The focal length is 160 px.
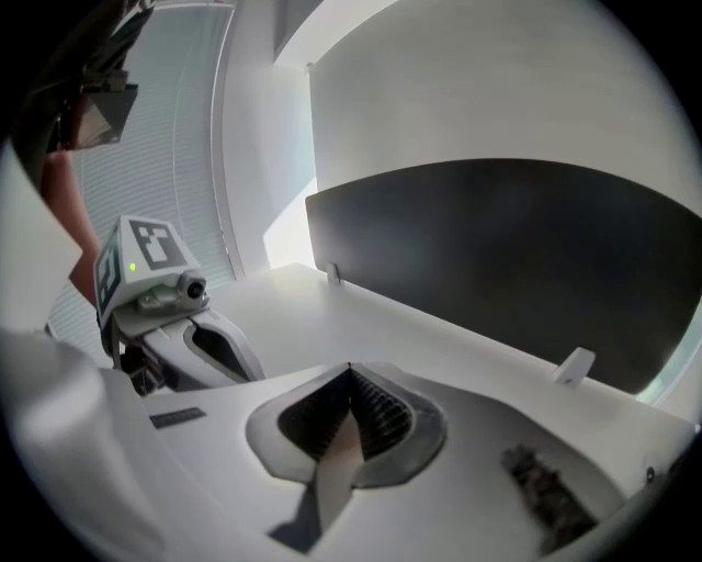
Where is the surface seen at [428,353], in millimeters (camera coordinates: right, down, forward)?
(108, 103, 213)

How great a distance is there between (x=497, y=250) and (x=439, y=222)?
0.273 ft

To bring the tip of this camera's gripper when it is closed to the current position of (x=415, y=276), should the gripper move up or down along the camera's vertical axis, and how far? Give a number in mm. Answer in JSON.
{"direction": "up", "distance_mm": 62}

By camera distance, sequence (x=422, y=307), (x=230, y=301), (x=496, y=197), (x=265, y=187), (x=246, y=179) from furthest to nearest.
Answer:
(x=265, y=187), (x=246, y=179), (x=230, y=301), (x=422, y=307), (x=496, y=197)

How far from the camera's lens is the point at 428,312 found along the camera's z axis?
265 millimetres

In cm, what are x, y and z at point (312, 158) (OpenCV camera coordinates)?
(-17.9, -54.4, 62.3)

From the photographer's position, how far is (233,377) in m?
0.101

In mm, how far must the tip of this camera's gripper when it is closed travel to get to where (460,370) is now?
175

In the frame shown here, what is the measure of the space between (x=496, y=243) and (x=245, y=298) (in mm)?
565

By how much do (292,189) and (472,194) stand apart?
67.9cm

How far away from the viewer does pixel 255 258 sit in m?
0.617

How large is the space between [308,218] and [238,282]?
375 millimetres

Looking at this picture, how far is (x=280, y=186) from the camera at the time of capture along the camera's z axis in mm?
595

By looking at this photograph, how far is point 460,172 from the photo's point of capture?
0.520ft

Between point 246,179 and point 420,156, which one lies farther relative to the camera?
point 246,179

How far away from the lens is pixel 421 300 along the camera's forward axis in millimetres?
268

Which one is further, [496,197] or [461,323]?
[461,323]

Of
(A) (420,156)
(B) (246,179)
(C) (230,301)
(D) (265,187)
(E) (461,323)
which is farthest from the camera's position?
(D) (265,187)

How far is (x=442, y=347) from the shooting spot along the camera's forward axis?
0.218m

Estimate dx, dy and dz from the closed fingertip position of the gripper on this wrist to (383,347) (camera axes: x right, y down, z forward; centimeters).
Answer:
(5.3, 4.6, 13.0)

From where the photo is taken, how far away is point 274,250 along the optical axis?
25.96 inches

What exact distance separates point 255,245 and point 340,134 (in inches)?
20.74

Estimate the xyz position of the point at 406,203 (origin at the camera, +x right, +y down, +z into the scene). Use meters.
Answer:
(0.081, -0.117, 0.229)

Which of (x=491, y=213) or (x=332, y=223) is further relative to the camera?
(x=332, y=223)

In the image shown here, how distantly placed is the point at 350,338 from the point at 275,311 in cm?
20.0

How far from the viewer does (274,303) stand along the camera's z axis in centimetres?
39.0

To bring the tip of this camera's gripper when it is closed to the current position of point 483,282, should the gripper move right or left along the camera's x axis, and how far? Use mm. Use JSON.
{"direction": "right", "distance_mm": 177}
